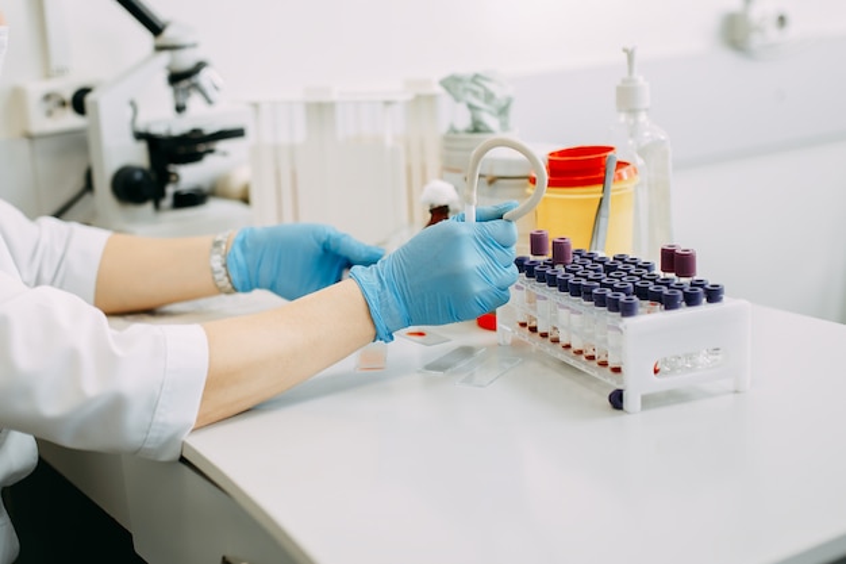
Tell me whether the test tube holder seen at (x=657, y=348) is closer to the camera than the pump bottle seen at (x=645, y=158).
yes
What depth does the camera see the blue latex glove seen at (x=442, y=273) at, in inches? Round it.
roughly 51 inches
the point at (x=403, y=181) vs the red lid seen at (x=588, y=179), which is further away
the point at (x=403, y=181)
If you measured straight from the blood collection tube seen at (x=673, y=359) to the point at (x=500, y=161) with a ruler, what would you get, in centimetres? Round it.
roughly 34 centimetres
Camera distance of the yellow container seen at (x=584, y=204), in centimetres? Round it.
roughly 143 centimetres
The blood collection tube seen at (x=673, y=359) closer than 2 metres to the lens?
yes
